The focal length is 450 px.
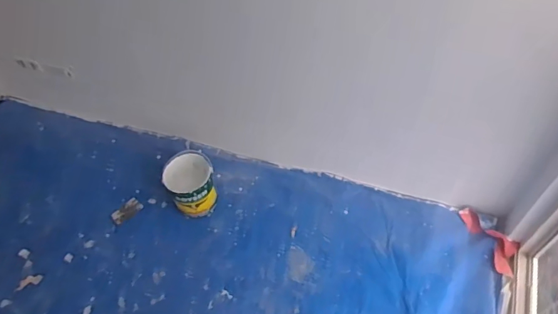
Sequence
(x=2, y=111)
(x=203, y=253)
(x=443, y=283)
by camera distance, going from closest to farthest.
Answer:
1. (x=443, y=283)
2. (x=203, y=253)
3. (x=2, y=111)

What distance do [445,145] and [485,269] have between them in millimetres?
451

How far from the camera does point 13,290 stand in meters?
1.59

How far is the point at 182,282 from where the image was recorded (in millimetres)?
1595

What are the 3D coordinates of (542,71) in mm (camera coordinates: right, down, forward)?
(809, -261, 1349)

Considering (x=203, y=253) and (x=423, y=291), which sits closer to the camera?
(x=423, y=291)

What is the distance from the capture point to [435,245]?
62.26 inches

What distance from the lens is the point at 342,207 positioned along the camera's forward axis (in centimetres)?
169.2

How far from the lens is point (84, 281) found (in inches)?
63.49

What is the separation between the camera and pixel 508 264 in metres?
1.47

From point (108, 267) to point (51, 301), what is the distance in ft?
0.66

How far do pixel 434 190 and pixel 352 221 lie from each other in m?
0.33

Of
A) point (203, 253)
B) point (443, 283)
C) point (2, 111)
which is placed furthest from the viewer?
point (2, 111)

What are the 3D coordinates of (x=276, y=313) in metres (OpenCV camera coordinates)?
(-0.006, 0.531, 1.526)

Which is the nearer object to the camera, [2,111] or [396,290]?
[396,290]

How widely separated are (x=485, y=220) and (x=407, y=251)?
0.30 metres

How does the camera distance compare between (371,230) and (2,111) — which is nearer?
(371,230)

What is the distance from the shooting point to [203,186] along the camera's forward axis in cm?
160.6

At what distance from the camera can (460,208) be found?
1609 millimetres

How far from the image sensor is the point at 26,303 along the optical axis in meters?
1.57

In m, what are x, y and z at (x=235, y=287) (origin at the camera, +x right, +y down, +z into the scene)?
(-0.146, 0.449, 1.560)

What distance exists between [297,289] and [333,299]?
129 mm

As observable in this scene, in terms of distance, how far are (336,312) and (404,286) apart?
249mm
